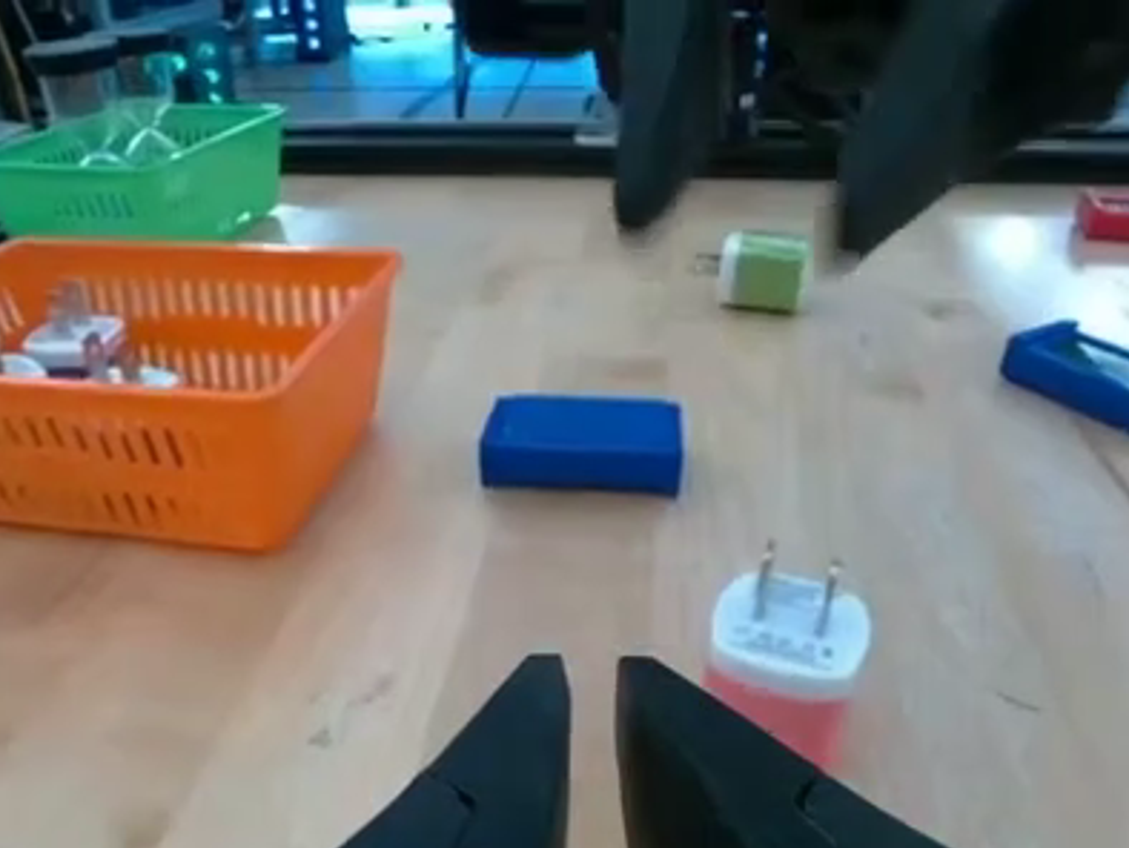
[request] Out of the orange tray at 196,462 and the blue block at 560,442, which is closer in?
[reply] orange tray
